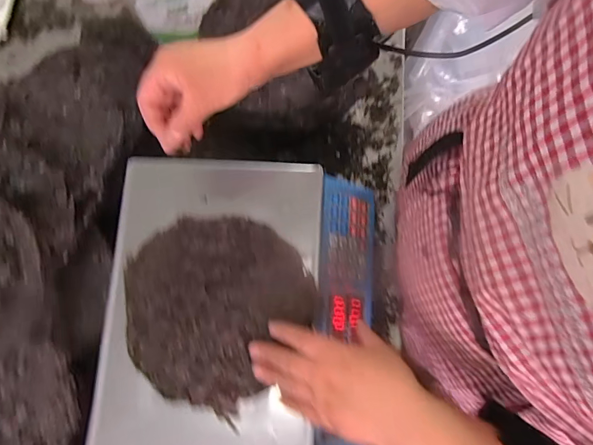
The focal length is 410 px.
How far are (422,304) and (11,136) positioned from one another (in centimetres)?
51.3

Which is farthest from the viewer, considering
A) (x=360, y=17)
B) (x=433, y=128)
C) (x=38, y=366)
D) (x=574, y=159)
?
(x=433, y=128)

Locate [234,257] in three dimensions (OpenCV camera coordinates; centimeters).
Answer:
(-6.7, 3.8, 44.6)

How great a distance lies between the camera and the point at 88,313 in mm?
476

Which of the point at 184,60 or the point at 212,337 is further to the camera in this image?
the point at 212,337

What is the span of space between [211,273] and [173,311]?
0.180ft

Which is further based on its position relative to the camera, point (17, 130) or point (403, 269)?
point (17, 130)

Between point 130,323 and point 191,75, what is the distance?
0.262m

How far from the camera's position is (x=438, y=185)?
14.40 inches

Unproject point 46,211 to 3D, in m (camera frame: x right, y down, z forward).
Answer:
(-0.268, -0.012, 0.451)

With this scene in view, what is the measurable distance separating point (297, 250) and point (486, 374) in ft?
0.730

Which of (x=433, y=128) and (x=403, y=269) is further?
(x=433, y=128)

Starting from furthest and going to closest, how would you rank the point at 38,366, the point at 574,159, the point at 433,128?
the point at 433,128
the point at 38,366
the point at 574,159

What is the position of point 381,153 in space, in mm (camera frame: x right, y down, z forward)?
(143, -116, 674)

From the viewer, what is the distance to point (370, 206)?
541 mm

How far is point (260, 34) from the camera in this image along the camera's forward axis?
34.5 cm

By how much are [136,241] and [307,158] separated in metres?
0.300

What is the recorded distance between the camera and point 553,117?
0.191 meters

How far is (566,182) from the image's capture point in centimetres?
18.4

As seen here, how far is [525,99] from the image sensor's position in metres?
0.218

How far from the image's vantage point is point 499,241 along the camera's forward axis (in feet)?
0.794

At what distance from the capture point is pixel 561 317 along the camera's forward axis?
206 mm

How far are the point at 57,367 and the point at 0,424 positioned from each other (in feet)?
0.228
